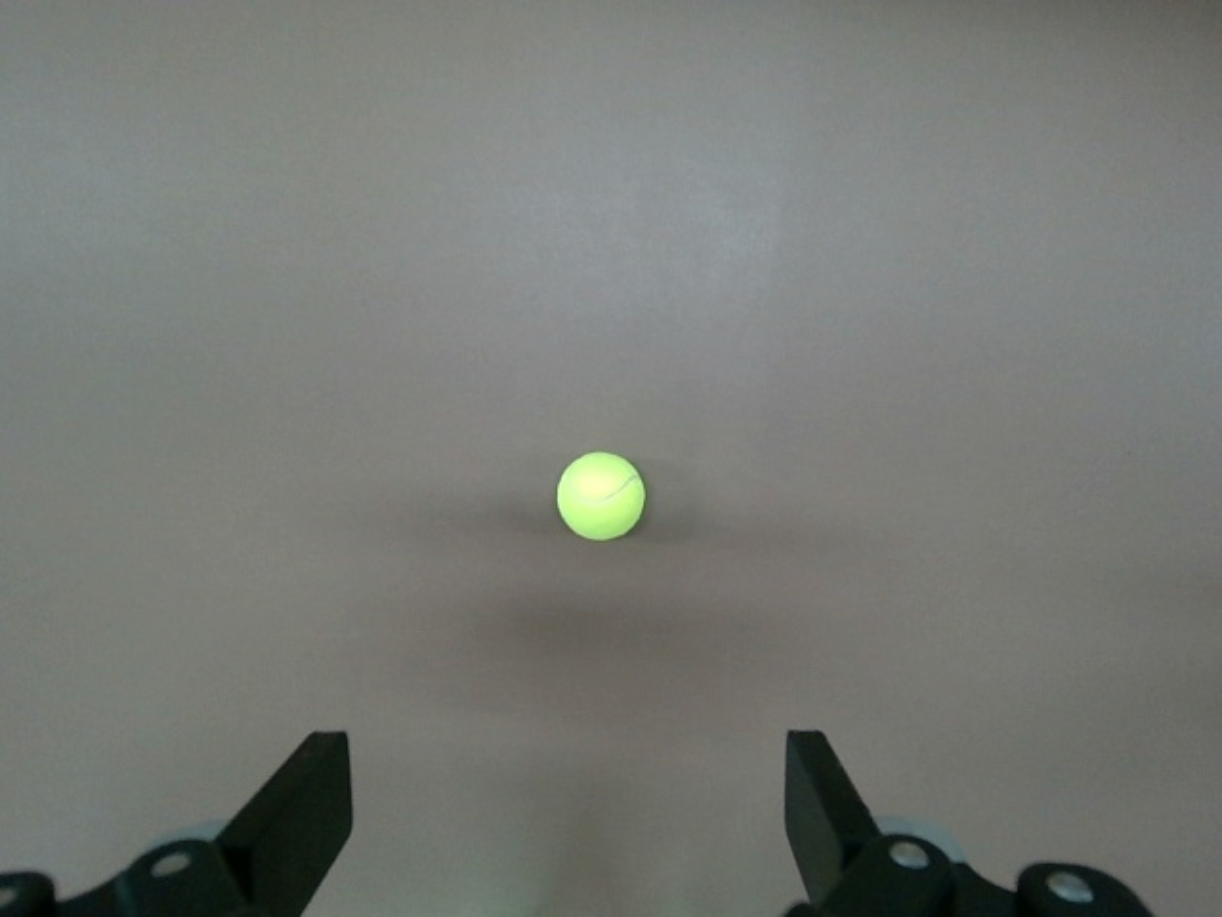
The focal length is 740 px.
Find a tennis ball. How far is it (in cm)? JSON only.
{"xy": [600, 495], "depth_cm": 53.1}
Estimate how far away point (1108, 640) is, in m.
0.59
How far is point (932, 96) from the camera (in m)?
0.52
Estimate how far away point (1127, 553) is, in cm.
57.5
